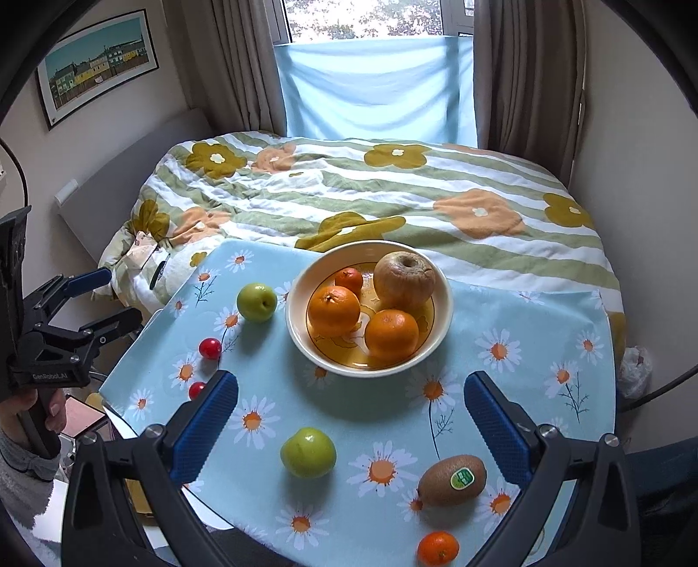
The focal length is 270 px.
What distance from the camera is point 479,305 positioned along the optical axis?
1.079ft

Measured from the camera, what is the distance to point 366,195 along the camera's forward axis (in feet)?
2.775

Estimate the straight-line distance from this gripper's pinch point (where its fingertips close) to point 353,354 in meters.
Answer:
0.177

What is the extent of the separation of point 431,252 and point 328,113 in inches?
48.18

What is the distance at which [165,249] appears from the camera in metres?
0.851

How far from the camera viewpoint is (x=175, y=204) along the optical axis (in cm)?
90.9

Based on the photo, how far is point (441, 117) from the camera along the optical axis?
1.170m

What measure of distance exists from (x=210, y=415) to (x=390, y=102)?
1.589m

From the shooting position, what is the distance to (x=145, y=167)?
96.2cm

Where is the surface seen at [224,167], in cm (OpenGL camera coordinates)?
(-59.3, 61.8, -106.6)

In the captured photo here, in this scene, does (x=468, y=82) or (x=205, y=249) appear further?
(x=468, y=82)

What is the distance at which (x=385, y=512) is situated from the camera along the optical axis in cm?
19.7

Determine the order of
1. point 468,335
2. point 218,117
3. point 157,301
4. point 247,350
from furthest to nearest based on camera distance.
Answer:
point 218,117 > point 157,301 > point 247,350 > point 468,335

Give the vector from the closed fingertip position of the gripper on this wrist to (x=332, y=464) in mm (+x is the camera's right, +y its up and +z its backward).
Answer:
(-17, -117, -84)

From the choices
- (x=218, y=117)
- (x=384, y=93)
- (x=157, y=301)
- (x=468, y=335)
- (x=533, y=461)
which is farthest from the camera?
(x=218, y=117)

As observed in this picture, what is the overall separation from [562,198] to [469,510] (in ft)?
3.541

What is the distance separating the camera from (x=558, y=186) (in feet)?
2.671

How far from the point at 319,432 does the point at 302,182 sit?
36.83 inches

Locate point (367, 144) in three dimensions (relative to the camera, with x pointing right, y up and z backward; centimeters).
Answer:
(8.1, 70.1, -107.9)

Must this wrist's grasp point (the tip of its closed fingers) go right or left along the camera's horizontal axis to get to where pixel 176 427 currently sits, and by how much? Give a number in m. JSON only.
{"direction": "left", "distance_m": 0.057}

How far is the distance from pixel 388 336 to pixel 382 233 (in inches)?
18.33

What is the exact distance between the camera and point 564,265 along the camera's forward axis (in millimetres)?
539

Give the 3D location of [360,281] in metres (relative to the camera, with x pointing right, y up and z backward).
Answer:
(0.015, 0.020, -0.345)

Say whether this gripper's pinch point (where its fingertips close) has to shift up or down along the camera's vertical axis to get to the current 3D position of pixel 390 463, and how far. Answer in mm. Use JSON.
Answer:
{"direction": "down", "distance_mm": 129}

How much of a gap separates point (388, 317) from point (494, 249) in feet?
1.687

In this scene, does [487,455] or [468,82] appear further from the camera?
[468,82]
